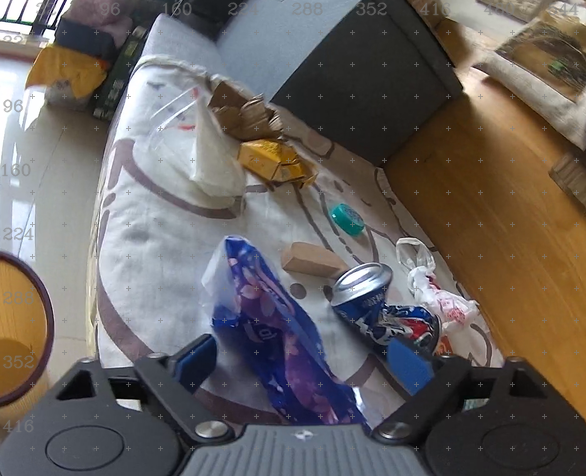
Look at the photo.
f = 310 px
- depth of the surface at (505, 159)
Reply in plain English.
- 21.0 inches.
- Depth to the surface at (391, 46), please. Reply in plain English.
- The camera is 19.5 inches from the surface at (391, 46).
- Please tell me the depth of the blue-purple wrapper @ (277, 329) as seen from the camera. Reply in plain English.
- 5.7 inches or so.
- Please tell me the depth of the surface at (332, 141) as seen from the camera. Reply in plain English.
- Estimated at 25.0 inches.
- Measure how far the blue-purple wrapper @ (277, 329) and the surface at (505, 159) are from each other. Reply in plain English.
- About 25.2 inches.
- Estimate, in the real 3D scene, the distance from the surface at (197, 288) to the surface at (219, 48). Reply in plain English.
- I'd say 37.4 inches.
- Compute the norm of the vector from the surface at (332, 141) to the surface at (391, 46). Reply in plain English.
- Estimated: 9.4 inches.
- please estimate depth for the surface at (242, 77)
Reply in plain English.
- Estimated at 25.3 inches.
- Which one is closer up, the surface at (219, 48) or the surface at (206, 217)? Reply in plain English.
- The closer one is the surface at (206, 217).
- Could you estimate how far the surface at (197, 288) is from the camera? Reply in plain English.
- Around 7.1 inches.
